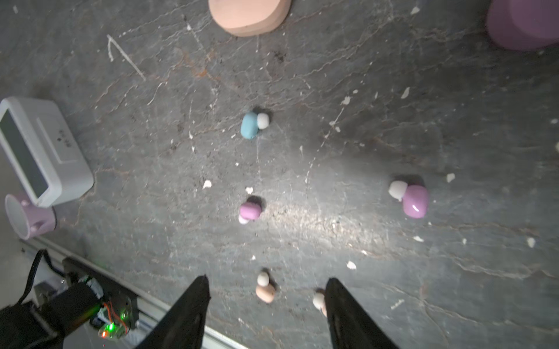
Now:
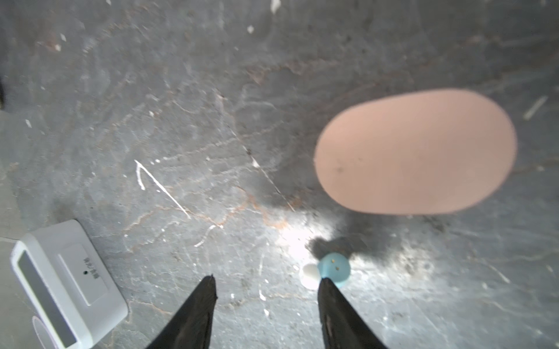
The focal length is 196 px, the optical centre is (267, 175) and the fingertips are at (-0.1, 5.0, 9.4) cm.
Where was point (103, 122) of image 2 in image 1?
[83, 3]
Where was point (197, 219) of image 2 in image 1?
[150, 80]
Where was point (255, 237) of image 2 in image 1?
[187, 87]
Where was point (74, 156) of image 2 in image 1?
[56, 37]
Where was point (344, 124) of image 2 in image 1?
out of view
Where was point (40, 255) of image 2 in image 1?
[21, 113]
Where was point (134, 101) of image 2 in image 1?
out of view
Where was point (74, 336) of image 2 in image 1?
[46, 181]
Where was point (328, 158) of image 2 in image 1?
out of view
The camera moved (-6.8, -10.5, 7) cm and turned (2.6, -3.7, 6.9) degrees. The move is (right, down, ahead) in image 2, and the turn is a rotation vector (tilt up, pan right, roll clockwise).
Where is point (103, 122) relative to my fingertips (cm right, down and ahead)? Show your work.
In image 1: (83, 3)
Lens distortion: small, but non-square pixels can throw off triangulation
Estimated depth: about 17.8 cm
Right of the camera: about -14.9 cm
Down from the camera: about -4.5 cm
Offset = (right, down, depth) - fingertips = (-14.9, -4.5, 17.8) - (-0.1, 5.0, 9.4) = (-14.8, -9.5, 8.4) cm
Between the fingers? no
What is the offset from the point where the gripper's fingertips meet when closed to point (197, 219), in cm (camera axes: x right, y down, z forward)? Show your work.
In image 1: (150, 80)
Lens distortion: small, but non-square pixels can throw off triangulation
Estimated depth: about 15.5 cm
Right of the camera: about -5.5 cm
Down from the camera: about 3.3 cm
Offset = (right, down, depth) - fingertips = (-5.5, 3.3, 15.5) - (-0.1, 5.0, 9.4) = (-5.4, -1.7, 6.1) cm
Between the fingers? no
